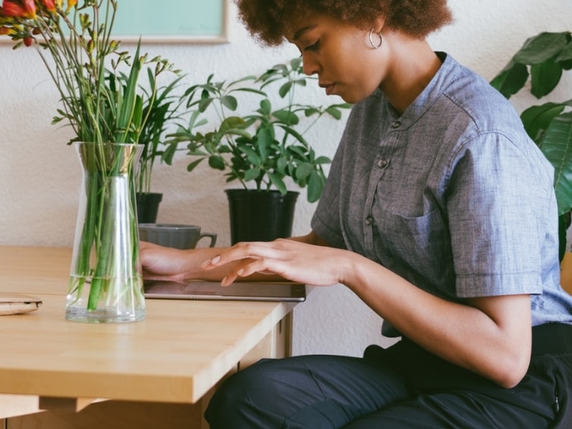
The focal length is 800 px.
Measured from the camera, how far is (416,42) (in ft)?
4.36

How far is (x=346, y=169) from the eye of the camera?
4.90ft

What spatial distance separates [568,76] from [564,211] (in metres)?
0.47

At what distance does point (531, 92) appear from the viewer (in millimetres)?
1805

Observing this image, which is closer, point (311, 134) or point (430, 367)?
point (430, 367)

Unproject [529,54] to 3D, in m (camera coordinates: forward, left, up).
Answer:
(1.69, -0.51, 0.33)

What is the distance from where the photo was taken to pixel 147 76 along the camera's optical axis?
2045mm

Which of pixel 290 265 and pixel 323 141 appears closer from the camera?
pixel 290 265

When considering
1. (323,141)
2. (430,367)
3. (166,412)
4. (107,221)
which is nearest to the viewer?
(107,221)

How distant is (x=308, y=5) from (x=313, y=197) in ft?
1.76

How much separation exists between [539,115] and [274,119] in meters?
0.61

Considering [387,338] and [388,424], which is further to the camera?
[387,338]

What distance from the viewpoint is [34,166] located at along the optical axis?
2.06 metres

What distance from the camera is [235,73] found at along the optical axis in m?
1.97

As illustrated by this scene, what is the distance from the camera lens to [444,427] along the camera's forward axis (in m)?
1.06

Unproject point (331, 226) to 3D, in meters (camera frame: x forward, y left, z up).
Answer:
(1.54, -0.09, -0.02)

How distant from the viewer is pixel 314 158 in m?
1.81

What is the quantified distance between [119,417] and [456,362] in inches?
30.7

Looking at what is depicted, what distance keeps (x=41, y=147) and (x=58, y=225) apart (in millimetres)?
206

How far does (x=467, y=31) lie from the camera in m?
1.91

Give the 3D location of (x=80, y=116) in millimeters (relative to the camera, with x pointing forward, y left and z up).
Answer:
(958, 246, 117)

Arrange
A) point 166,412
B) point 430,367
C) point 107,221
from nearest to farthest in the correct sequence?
point 107,221 → point 430,367 → point 166,412

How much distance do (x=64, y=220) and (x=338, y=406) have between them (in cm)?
116
